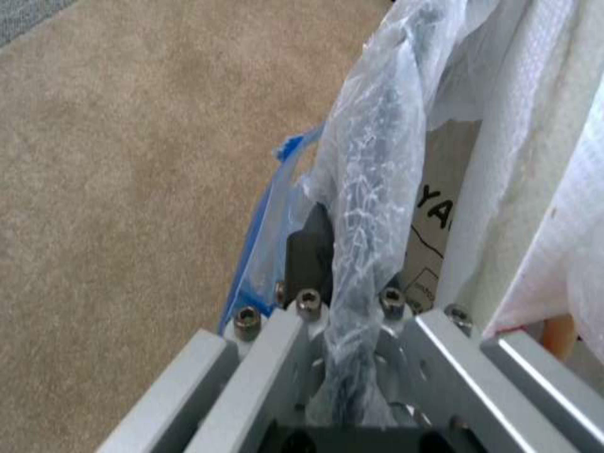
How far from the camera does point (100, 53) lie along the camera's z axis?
47.5cm

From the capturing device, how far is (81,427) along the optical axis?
0.929 ft

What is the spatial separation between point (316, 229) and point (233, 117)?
408mm

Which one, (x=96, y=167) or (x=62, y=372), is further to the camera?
(x=96, y=167)

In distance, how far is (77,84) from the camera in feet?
1.440

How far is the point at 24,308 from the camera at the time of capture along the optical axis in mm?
309

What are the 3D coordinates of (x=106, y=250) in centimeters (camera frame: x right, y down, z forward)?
(-22.8, 2.0, 35.6)

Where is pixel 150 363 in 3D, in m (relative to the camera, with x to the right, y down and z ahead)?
(-0.159, 0.107, 0.322)

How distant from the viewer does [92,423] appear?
287mm

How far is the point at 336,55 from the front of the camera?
2.147 ft

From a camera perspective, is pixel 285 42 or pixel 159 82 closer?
pixel 159 82

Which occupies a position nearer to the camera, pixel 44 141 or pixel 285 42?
pixel 44 141

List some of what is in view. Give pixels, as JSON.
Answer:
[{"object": "crinkly clear bag", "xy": [370, 189]}]

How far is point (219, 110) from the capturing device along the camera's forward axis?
1.623 feet

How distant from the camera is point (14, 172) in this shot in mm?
362

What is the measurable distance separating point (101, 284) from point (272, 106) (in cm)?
33.2

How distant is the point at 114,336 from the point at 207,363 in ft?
1.015

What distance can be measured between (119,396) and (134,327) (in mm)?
54
